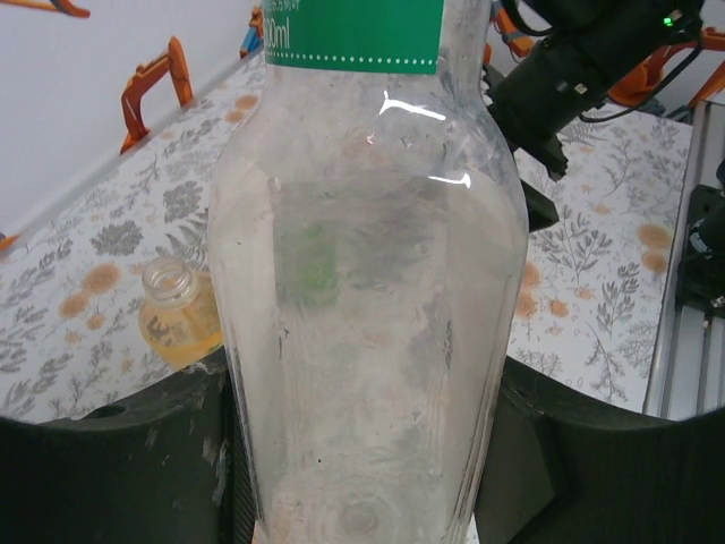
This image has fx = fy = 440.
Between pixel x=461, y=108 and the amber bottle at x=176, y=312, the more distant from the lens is the amber bottle at x=176, y=312.
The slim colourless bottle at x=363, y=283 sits 7 cm from the camera.
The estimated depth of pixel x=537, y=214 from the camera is 32 cm.
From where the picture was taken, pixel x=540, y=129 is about 31 cm away.
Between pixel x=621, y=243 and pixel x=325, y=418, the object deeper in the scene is pixel x=621, y=243.
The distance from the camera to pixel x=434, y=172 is 7 cm.
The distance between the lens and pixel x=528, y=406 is 8 cm.
